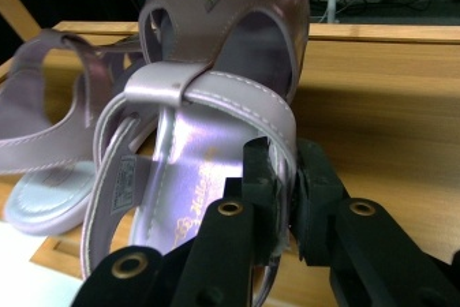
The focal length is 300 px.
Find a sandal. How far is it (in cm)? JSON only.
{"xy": [15, 145], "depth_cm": 12.5}
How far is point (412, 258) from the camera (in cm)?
5.6
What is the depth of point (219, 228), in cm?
6.5
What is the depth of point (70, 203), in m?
0.151
